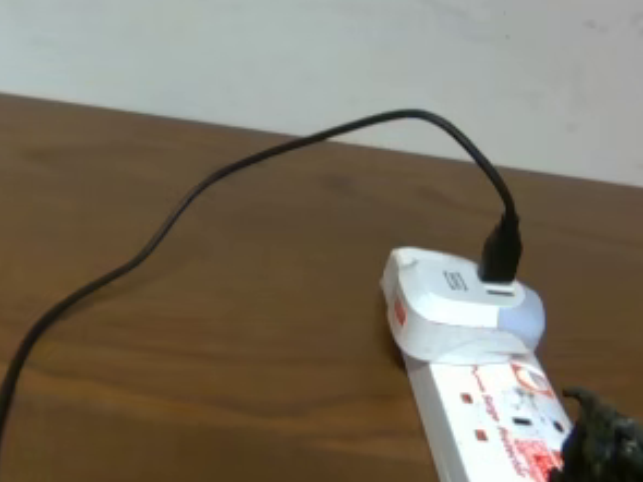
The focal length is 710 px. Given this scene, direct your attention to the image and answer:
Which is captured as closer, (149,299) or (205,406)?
(205,406)

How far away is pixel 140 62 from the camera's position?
22.86 inches

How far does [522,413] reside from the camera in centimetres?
33.0

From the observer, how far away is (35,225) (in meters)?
0.415

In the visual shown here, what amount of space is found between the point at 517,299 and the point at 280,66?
322 millimetres

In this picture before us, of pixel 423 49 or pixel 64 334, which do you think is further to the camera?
pixel 423 49

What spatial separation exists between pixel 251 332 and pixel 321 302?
5.3 centimetres

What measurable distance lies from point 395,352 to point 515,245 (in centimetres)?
8.3

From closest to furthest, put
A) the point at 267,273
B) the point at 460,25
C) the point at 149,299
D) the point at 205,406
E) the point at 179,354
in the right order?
the point at 205,406 → the point at 179,354 → the point at 149,299 → the point at 267,273 → the point at 460,25

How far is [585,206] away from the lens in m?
0.595

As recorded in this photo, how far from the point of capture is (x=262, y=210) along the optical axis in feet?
1.598

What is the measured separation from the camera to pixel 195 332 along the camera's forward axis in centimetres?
36.6

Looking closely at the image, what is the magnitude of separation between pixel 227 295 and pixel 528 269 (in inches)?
8.19

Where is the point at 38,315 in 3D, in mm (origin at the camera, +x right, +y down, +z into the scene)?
(-147, 39, 349)

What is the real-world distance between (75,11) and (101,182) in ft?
0.561

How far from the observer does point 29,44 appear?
0.559 m

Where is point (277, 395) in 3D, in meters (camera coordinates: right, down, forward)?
(-0.022, 0.074, 0.342)

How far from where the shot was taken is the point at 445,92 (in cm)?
62.9

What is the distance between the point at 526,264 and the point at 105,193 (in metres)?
0.284

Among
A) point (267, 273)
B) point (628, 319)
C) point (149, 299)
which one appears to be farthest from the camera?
point (628, 319)

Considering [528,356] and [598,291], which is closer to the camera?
[528,356]

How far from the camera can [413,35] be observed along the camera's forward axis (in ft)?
1.964

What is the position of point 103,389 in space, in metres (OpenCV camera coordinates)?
(-0.101, 0.069, 0.319)
